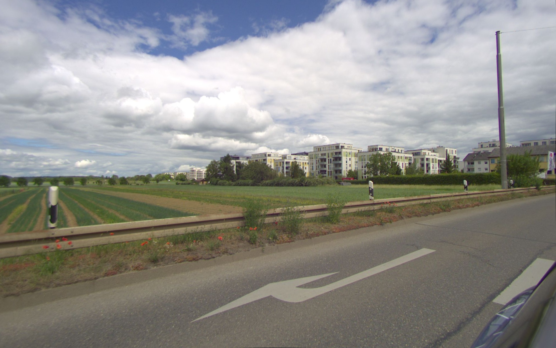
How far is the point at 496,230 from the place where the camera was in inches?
294

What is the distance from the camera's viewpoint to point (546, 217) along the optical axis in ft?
33.2

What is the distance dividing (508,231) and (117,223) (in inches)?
710

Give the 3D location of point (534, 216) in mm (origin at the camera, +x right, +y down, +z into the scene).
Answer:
(9096, 1549, 10037)

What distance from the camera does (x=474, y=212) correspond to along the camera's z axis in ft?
36.8

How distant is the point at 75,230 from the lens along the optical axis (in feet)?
53.2

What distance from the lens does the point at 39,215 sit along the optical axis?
75.2ft

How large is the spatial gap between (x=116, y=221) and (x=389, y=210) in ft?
52.2

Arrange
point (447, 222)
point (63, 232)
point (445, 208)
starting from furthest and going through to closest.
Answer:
point (63, 232) → point (445, 208) → point (447, 222)

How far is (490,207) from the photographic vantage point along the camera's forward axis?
504 inches

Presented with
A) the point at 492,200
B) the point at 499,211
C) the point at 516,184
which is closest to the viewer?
the point at 499,211

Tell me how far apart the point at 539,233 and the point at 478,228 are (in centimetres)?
125

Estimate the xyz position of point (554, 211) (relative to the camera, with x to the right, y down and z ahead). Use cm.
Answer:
(1145, 159, 1173)

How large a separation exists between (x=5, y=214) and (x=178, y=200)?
1841 centimetres

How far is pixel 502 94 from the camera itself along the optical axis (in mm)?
18459

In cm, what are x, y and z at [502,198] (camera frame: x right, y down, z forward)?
(1200, 140, 1512)

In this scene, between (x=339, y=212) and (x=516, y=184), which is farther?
(x=516, y=184)

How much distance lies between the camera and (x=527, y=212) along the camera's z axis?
11118mm

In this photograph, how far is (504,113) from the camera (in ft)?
60.3

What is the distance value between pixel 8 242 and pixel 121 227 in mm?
5401

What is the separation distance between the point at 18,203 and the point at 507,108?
1791 inches

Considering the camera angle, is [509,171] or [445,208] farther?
[509,171]
